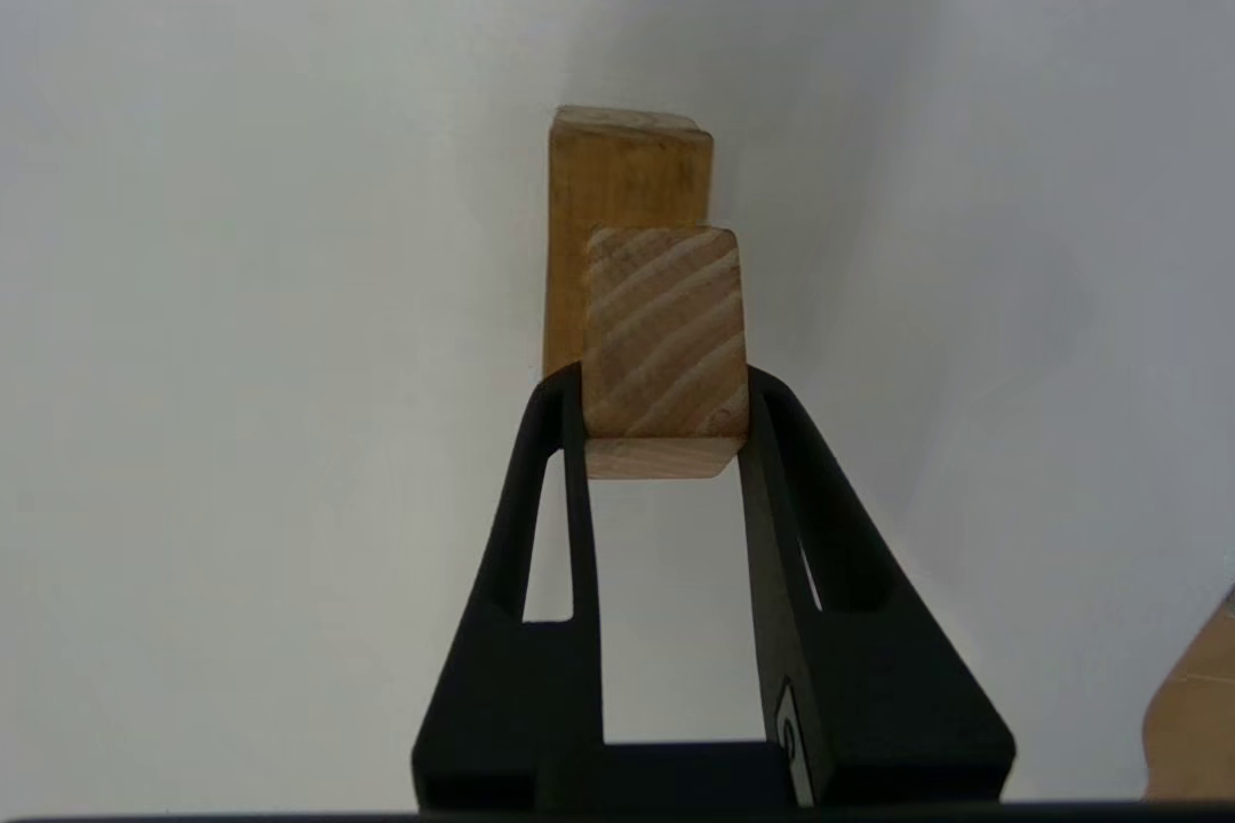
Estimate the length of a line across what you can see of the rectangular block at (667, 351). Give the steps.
True span ≈ 2.5 cm
Endpoints: (582, 353), (744, 351)
Apparent span = √((744 − 582)² + (353 − 351)²) = 162 px
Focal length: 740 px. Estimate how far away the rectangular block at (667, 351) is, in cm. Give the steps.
Depth = focal length × true span / apparent span = 740 × 2.5 / 162 = 11.4 cm
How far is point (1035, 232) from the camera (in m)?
0.18
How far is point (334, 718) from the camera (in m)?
0.27
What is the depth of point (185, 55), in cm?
16.6
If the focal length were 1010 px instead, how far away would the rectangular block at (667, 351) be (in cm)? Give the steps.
Depth = focal length × true span / apparent span = 1010 × 2.5 / 162 = 15.6 cm
